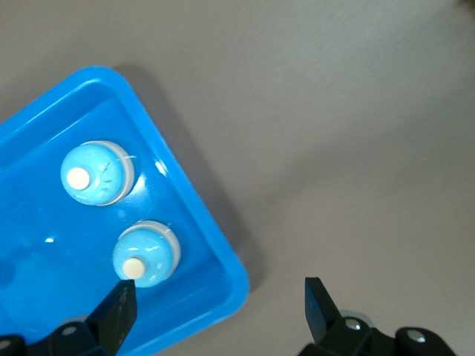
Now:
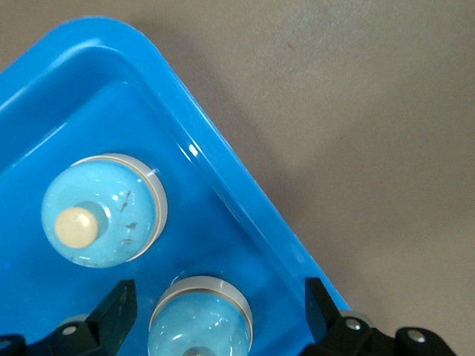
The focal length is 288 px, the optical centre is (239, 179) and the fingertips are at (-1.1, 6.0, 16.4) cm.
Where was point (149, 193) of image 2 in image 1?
[122, 165]
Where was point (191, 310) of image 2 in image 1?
[141, 236]
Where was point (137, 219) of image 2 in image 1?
[112, 178]
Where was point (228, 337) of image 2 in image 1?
[159, 255]
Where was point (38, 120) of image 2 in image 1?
[63, 118]
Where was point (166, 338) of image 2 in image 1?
[123, 248]
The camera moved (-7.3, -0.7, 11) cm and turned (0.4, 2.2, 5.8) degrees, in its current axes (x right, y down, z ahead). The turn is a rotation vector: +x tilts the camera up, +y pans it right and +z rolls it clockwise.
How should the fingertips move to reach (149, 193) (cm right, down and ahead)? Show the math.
Same point in image 1: (122, 165)
Lens distortion: small
Without the rotation = (122, 165) rotated by (-0.4, -2.2, -5.8) degrees = (108, 179)
Parallax in x = 108 - 149 = -41 px
Pixels from centre = 108 - 239 = -131 px
Depth = (focal length * move right - pixels from centre * move ahead) / parallax = (288 * (-7.3) - (-131) * 11) / (-41) = (-2102.4 - (-1441)) / (-41) = -661.4 / (-41) = 16.1 cm
Right of the camera = (x - centre x) * depth / focal length = (149 - 239) * 16.1 / 288 = -5.0 cm
Down from the camera = (y - centre y) * depth / focal length = (193 - 179) * 16.1 / 288 = 0.8 cm
From the fingertips = (right, down, depth) - fingertips = (-5.0, 0.8, 16.1) - (-1.1, 6.0, 16.4) = (-3.9, -5.2, -0.3) cm
Between the fingers? no
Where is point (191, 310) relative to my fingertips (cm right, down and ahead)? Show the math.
Same point in image 1: (141, 236)
Lens distortion: small
Without the rotation = (141, 236) rotated by (-0.4, -2.2, -5.8) degrees = (135, 249)
Parallax in y = 249 - 310 = -61 px
Pixels from centre = 249 - 179 = 70 px
Depth = (focal length * move down - pixels from centre * move ahead) / parallax = (288 * (-0.7) - 70 * 11) / (-61) = (-201.6 - 770) / (-61) = -971.6 / (-61) = 15.9 cm
Right of the camera = (x - centre x) * depth / focal length = (191 - 239) * 15.9 / 288 = -2.7 cm
Down from the camera = (y - centre y) * depth / focal length = (310 - 179) * 15.9 / 288 = 7.2 cm
From the fingertips = (right, down, depth) - fingertips = (-2.7, 7.2, 15.9) - (-1.1, 6.0, 16.4) = (-1.6, 1.2, -0.5) cm
Between the fingers? maybe
